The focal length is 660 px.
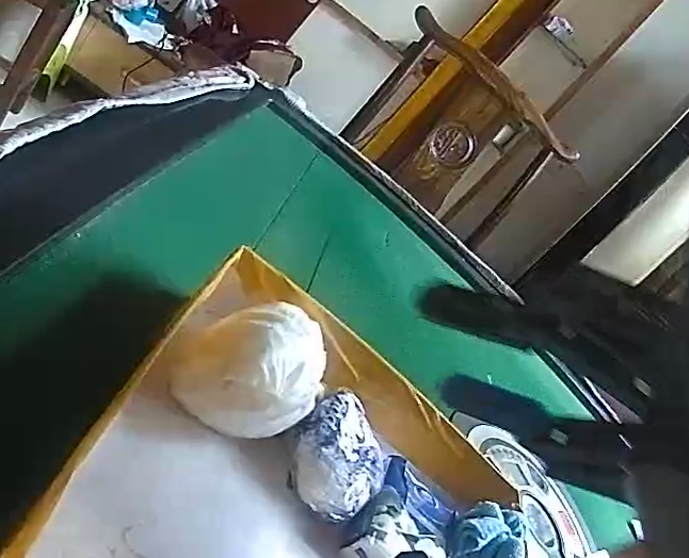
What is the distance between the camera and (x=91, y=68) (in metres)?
2.097

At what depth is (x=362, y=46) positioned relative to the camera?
243.7 cm

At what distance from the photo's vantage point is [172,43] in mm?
2222

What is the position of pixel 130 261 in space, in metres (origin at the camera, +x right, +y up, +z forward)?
(-0.109, 0.011, 0.329)

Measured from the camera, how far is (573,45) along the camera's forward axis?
2.230m

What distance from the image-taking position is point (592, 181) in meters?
2.355

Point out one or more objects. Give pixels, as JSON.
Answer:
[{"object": "tray", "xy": [55, 534]}]

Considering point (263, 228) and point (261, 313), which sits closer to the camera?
point (261, 313)

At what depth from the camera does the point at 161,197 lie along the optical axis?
15.98 inches

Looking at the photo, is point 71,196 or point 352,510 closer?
point 352,510

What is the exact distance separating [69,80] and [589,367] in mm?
2306

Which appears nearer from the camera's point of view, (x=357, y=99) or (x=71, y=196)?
(x=71, y=196)

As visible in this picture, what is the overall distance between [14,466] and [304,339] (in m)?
0.145

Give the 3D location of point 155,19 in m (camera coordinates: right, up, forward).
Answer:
(-0.642, 0.981, 2.247)

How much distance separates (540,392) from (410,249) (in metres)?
0.215

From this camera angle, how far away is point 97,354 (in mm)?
261

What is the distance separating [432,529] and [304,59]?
2.393 metres

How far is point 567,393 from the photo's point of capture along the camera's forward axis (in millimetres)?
817
